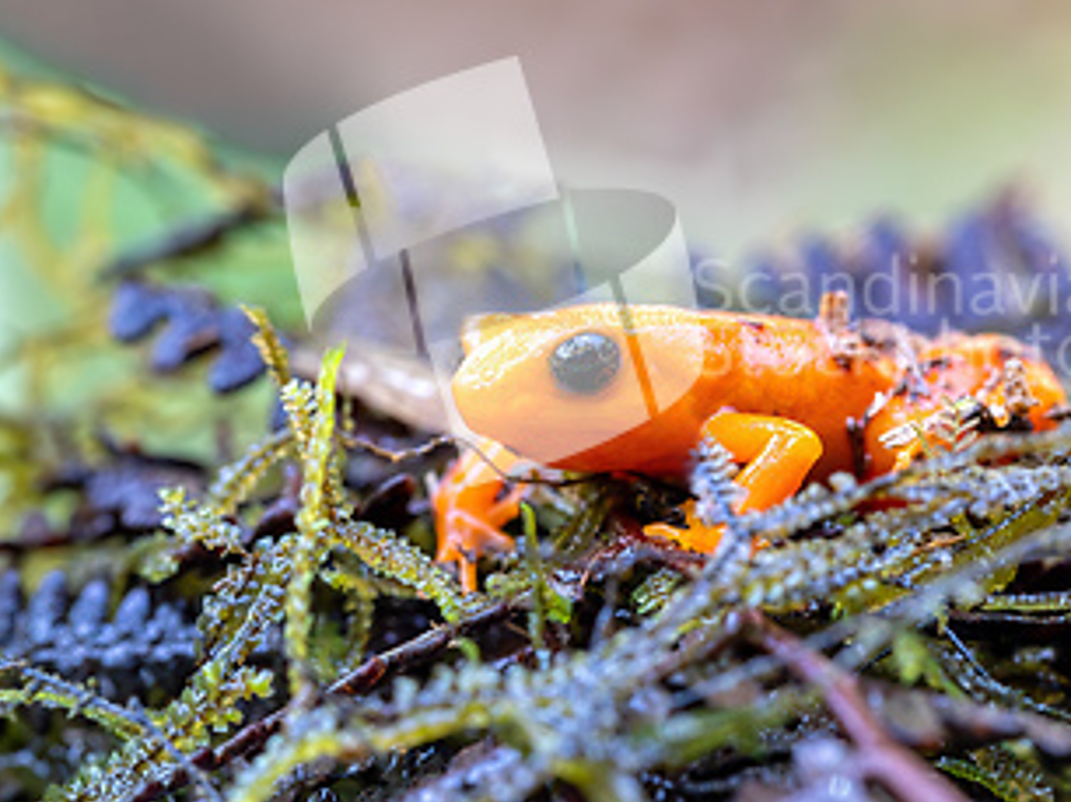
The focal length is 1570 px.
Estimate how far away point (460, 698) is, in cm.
4.2
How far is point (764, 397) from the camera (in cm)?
6.1
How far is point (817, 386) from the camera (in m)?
0.061
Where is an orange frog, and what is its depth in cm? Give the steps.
Location: (726, 401)
Endpoints: (467, 422), (1055, 379)
Apparent size = √((1055 - 467)² + (422 - 379)²) = 590 px
Physical size ≈ 2.2 cm
Distance = focal length · physical size / apparent size = 1570 · 2.2 / 590 = 5.9 cm
